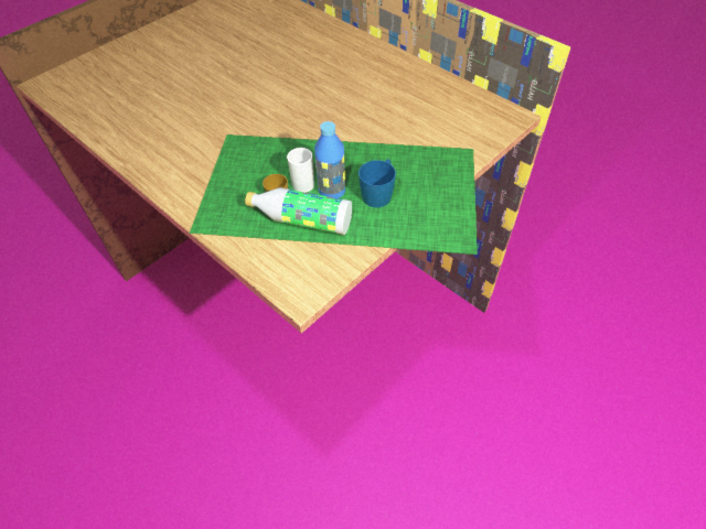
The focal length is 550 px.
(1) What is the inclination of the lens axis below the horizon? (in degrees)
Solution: 52
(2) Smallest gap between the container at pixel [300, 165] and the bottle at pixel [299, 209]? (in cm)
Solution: 4.2
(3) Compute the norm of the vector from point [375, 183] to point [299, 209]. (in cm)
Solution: 20.5
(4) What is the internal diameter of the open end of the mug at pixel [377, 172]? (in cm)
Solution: 7.4
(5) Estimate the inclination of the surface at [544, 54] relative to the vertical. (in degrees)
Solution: 0
